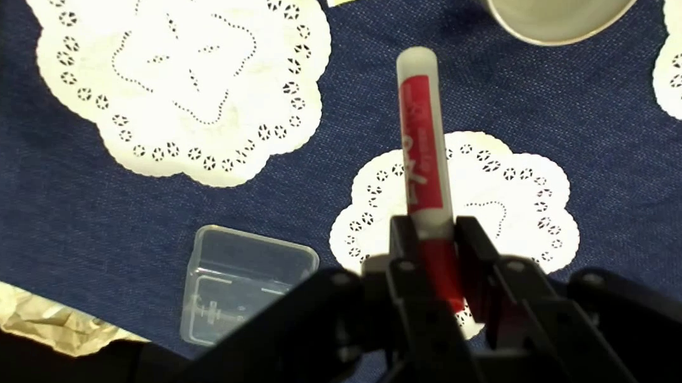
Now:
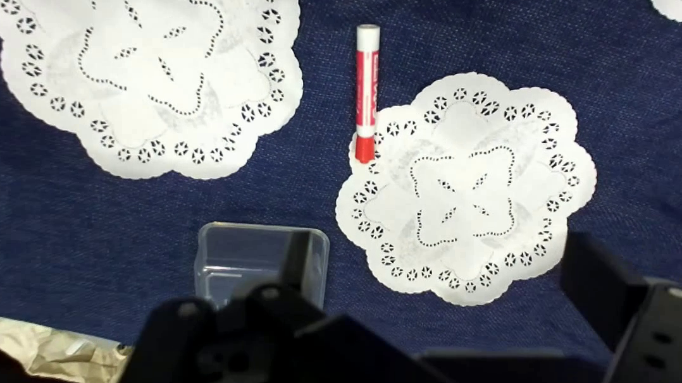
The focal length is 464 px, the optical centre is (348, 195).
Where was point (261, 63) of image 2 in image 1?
[285, 90]
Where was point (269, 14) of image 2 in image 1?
[301, 48]
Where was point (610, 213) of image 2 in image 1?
hidden
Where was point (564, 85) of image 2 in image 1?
[564, 156]
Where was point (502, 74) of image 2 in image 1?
[507, 138]
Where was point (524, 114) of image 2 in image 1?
[522, 176]
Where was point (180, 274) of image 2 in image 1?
[171, 267]
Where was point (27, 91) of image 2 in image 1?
[57, 78]
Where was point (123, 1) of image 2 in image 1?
[164, 13]
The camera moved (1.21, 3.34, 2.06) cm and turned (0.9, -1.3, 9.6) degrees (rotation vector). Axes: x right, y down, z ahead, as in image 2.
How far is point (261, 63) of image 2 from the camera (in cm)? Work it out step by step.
Match in image 1: (285, 90)
Lens distortion: small
Corrected for the turn = (285, 90) rotated by (-0.9, 1.3, -9.6) degrees = (280, 109)
Disparity in y = 109 - 63 = 46 px
Pixels from centre = 109 - 195 = -86 px
Depth = (focal length * move down - pixels from centre * move ahead) / disparity = (464 * 3.34 - (-86) * 2.06) / 46 = (1549.76 - (-177.16)) / 46 = 1726.92 / 46 = 37.5 cm
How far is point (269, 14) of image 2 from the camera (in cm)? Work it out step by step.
Match in image 1: (301, 48)
Lens distortion: small
Corrected for the turn = (301, 48) rotated by (-0.9, 1.3, -9.6) degrees = (289, 65)
Disparity in y = 65 - 14 = 51 px
Pixels from centre = 65 - 195 = -130 px
Depth = (focal length * move down - pixels from centre * move ahead) / disparity = (464 * 3.34 - (-130) * 2.06) / 51 = (1549.76 - (-267.8)) / 51 = 1817.56 / 51 = 35.6 cm
